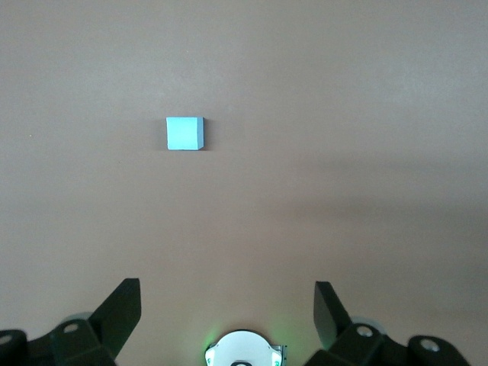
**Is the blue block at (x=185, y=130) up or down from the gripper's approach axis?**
up

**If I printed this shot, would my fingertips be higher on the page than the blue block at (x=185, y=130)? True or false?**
false

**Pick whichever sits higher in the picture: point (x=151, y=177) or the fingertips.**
point (x=151, y=177)

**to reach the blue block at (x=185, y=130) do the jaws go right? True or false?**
false

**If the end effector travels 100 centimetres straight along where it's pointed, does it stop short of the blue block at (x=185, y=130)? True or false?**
false

